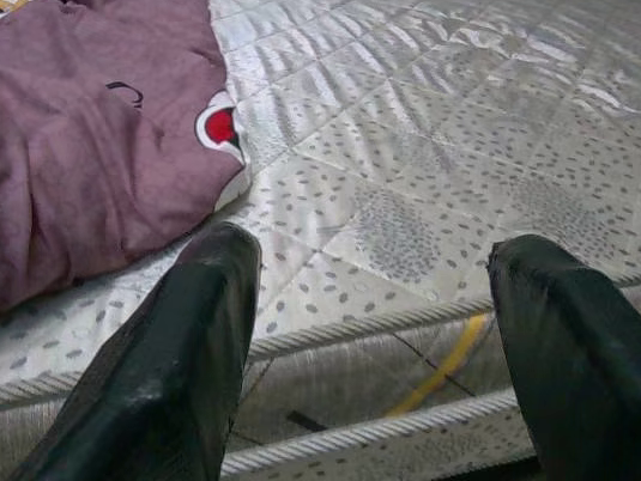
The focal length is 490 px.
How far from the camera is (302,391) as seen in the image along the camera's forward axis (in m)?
0.29

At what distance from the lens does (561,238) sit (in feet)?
1.22

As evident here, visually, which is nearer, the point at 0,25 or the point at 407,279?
the point at 407,279

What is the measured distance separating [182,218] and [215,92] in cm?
15.9

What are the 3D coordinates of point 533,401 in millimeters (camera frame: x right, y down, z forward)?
(37, 28, 83)

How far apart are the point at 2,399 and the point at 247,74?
1.359 ft

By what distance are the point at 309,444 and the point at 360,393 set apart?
45 mm

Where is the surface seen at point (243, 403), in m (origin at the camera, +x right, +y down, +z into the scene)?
(-0.043, 0.093, 0.280)

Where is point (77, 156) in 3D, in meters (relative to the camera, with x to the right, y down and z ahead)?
(-0.145, -0.051, 0.293)

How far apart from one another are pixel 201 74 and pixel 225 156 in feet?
0.47

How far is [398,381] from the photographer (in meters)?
0.31

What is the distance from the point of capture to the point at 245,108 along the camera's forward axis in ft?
1.63

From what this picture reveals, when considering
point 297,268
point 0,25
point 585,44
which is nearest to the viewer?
point 297,268

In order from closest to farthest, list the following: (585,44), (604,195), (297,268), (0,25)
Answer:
1. (297,268)
2. (604,195)
3. (0,25)
4. (585,44)

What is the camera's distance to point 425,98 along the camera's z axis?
0.54 meters

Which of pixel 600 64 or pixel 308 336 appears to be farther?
pixel 600 64

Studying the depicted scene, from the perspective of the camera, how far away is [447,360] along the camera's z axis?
0.31 meters

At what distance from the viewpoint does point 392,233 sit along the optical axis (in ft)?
1.20

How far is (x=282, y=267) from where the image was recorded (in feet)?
1.09

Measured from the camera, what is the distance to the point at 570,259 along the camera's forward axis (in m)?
0.08

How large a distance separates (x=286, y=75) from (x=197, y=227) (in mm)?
280

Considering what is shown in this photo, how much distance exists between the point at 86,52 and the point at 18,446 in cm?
41.8
